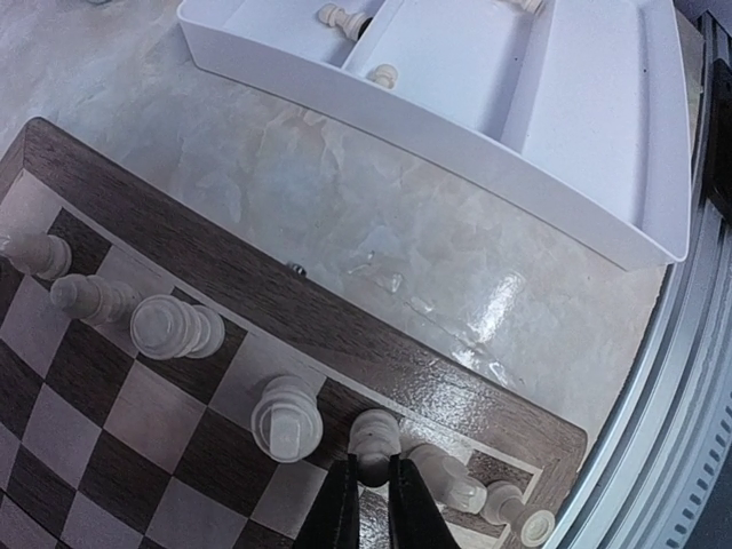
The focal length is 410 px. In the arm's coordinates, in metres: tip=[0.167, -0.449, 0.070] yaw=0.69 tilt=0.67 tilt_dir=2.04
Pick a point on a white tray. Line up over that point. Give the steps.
White tray: pixel (555, 108)
Where the gripper would land: (372, 475)
Error right in the picture ~ 0.119 m
Error up in the picture ~ 0.161 m
Picture right, in the arm's axes = (cos(yaw), sin(yaw)) = (cos(0.69), sin(0.69)) = (0.771, 0.637)
Picture up, in the arm's axes = (-sin(yaw), cos(yaw)) = (-0.637, 0.771)
Move = error right * picture right + error up * picture up = 0.119 * (0.771, 0.637) + 0.161 * (-0.637, 0.771) = (-0.011, 0.200) m
Target = tip + move = (0.167, -0.449) + (-0.011, 0.200) = (0.156, -0.249) m
Length of the move = sqrt((-0.011)**2 + 0.200**2) = 0.200 m
Lined up before the move (within 0.02 m)? 0.200 >= 0.02, so no
